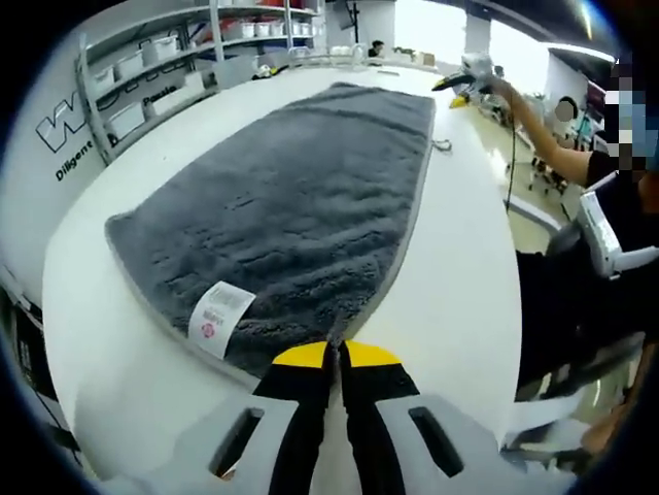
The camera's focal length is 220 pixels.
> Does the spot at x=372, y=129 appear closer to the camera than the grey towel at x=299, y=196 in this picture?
No
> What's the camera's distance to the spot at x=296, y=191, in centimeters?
About 20.6 centimeters
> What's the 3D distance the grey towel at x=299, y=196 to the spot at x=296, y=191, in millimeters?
About 9 millimeters
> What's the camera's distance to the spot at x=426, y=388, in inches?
About 4.0 inches
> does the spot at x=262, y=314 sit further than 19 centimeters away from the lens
No
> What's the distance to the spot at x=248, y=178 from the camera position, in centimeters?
About 22.5 centimeters
